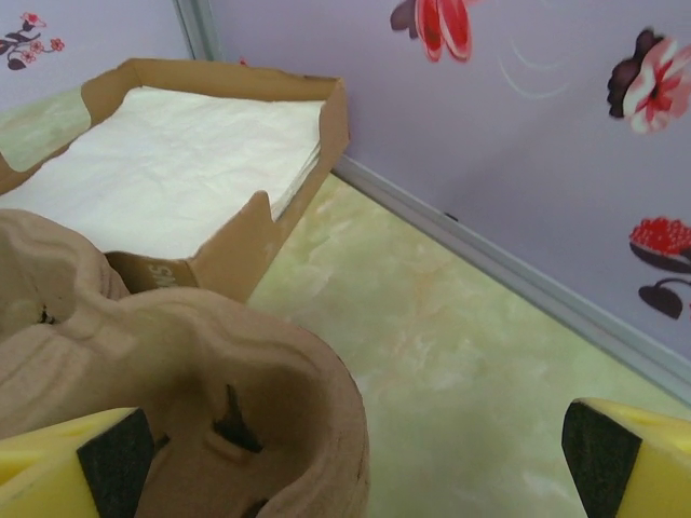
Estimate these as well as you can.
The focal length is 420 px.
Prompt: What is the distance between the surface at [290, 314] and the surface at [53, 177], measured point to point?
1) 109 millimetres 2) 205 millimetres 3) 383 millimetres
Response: 2) 205 millimetres

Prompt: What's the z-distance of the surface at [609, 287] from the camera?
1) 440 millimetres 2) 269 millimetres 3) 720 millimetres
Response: 2) 269 millimetres

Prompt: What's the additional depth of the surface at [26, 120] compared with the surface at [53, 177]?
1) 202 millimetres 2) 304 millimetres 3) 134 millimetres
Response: 3) 134 millimetres

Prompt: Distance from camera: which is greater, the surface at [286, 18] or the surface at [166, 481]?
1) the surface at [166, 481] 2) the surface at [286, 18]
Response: 2) the surface at [286, 18]

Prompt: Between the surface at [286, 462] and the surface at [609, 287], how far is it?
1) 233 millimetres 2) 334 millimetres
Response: 1) 233 millimetres

